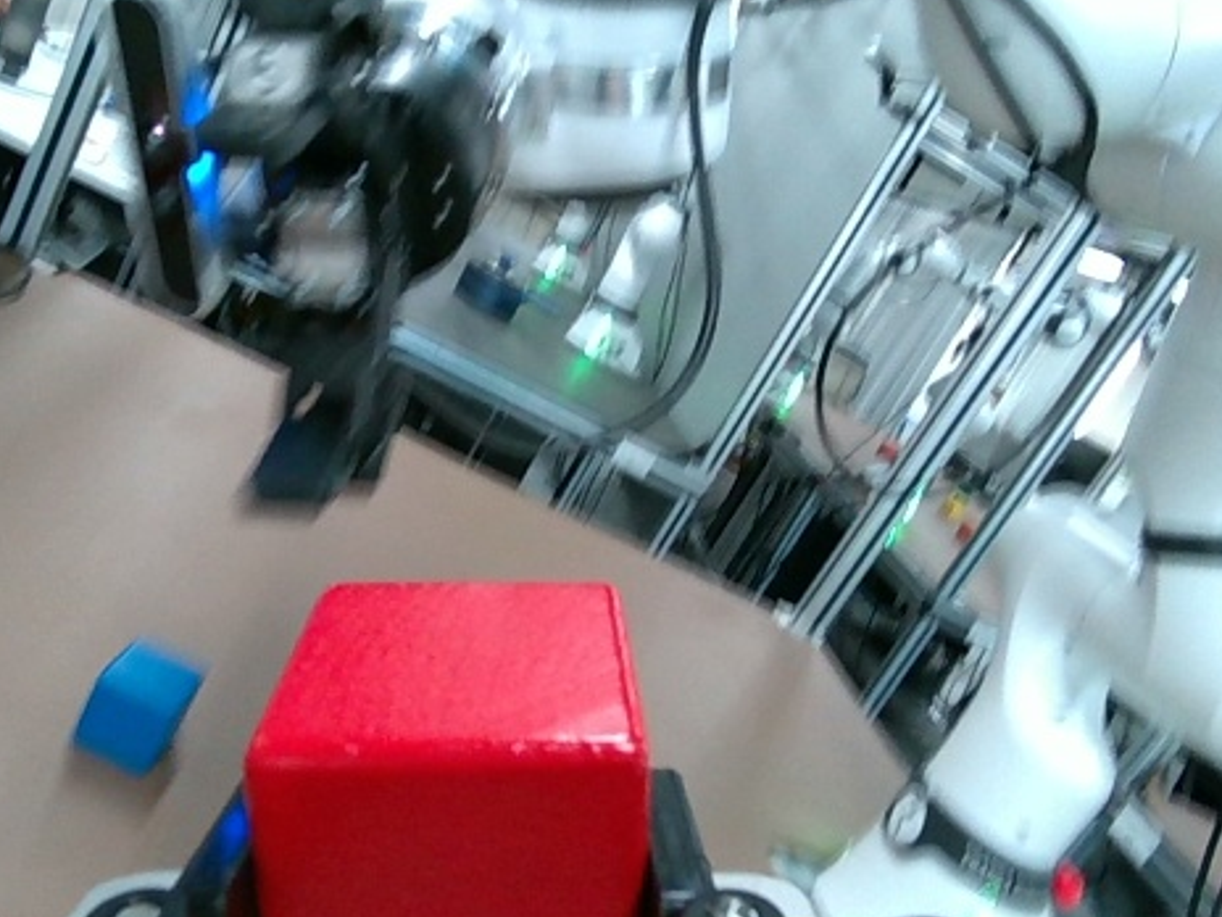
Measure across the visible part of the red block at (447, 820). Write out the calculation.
Real size ≈ 4.9 cm
Edges: (254, 820), (646, 820)
Size in pixels = 646 − 254 = 392 px
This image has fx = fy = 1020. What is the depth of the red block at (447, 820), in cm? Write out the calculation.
Depth = focal length × real size / size in pixels = 1020 × 4.9 / 392 = 12.8 cm
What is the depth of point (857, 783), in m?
1.158
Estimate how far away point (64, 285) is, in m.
1.260
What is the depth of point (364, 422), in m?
0.386
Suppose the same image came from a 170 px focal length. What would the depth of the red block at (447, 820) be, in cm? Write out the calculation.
Depth = focal length × real size / size in pixels = 170 × 4.9 / 392 = 2.1 cm
